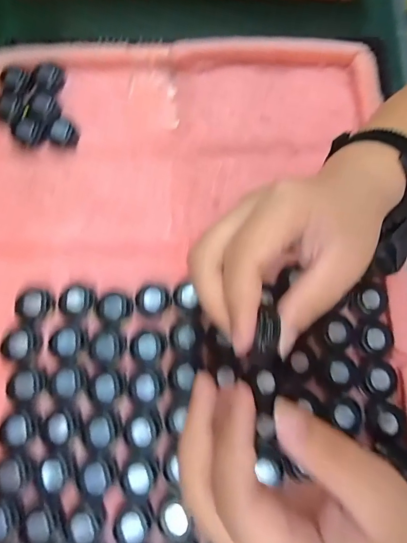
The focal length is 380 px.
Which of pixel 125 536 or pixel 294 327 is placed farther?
pixel 125 536

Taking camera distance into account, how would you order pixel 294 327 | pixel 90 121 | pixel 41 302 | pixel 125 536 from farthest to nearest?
1. pixel 90 121
2. pixel 41 302
3. pixel 125 536
4. pixel 294 327

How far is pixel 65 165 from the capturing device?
1.119ft

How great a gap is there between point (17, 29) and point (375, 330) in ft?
1.58

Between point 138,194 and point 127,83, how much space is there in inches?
4.59

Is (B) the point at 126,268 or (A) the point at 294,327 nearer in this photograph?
(A) the point at 294,327

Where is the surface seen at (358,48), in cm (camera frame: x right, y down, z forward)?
(15.1, -21.7, 34.9)

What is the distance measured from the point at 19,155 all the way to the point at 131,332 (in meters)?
0.19

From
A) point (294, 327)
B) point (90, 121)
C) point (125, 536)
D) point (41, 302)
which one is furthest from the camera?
point (90, 121)

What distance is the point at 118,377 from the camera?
0.30 metres

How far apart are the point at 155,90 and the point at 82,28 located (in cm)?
15.8

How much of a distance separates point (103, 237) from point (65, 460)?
0.17 m

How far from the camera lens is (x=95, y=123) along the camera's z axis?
1.138 ft

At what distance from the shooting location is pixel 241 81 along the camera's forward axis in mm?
359

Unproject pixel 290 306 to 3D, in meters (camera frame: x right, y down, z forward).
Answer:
(0.044, 0.017, 0.192)

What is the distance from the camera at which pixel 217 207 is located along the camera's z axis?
336 mm

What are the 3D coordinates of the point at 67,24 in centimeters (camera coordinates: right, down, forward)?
(-15.7, -28.5, 42.0)

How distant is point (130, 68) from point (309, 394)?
338 mm

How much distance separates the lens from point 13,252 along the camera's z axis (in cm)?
32.9

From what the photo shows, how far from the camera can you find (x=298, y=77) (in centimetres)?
36.0

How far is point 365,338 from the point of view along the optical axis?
0.30m

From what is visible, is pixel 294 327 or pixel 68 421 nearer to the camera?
pixel 294 327

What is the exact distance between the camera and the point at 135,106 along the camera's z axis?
35.6 centimetres
